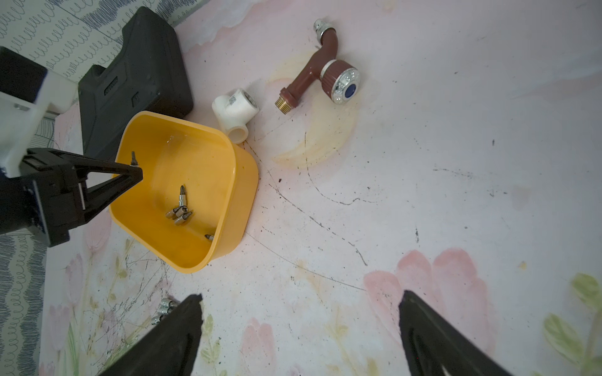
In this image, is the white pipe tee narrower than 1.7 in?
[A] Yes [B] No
[B]
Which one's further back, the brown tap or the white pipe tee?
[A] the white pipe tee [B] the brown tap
[A]
